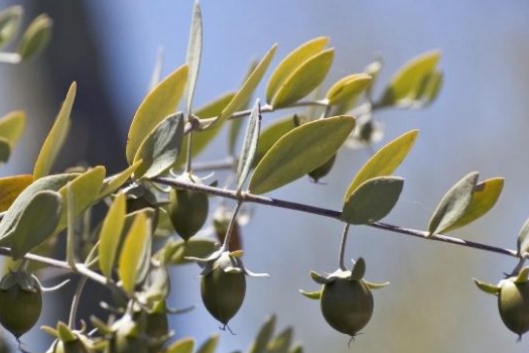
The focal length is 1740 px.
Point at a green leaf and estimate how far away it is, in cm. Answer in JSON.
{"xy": [300, 152], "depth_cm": 47.5}
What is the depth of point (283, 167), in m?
0.479
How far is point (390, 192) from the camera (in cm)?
45.9
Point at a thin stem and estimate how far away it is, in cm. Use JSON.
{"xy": [326, 214], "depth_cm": 45.2}
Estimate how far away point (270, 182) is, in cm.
48.0
